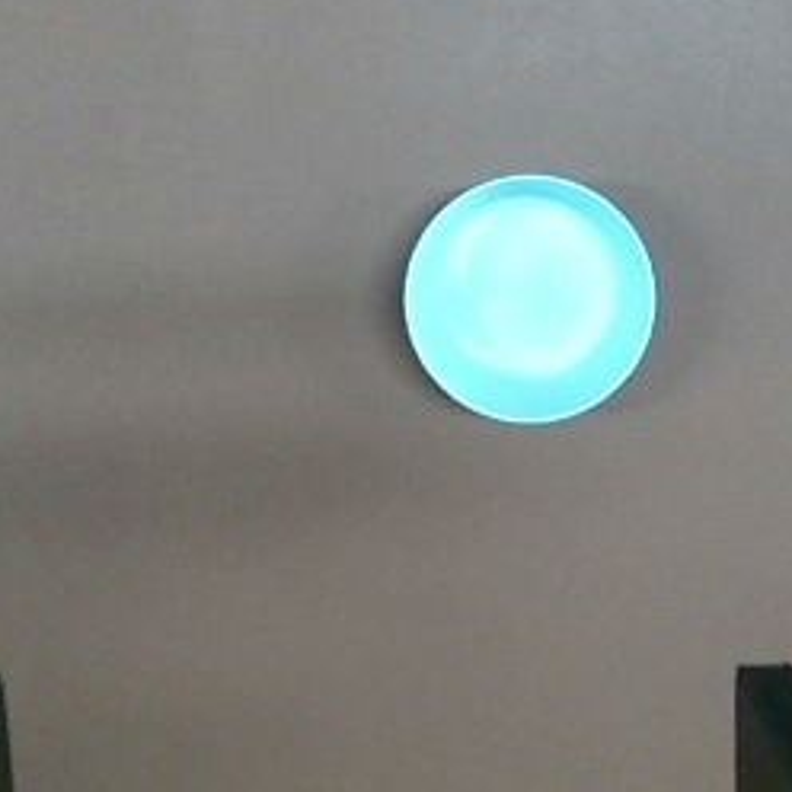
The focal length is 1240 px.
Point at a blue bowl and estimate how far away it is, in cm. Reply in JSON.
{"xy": [528, 298], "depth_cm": 62.8}
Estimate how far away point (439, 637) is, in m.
0.656
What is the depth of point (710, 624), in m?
0.651
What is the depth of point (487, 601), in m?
0.654
